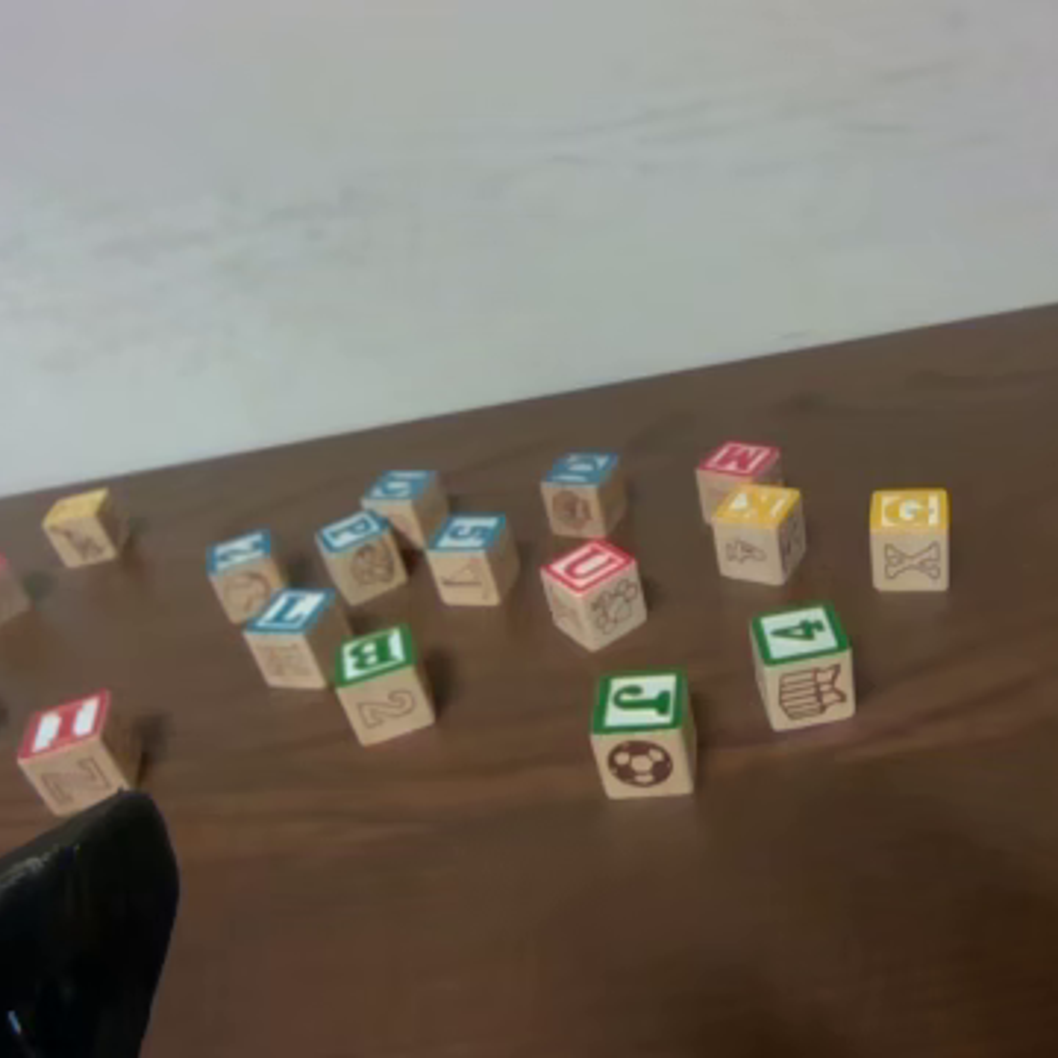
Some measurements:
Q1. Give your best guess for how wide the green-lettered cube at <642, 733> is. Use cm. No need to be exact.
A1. 3 centimetres

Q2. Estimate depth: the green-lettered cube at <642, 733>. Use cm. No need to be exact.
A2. 31 centimetres or so.

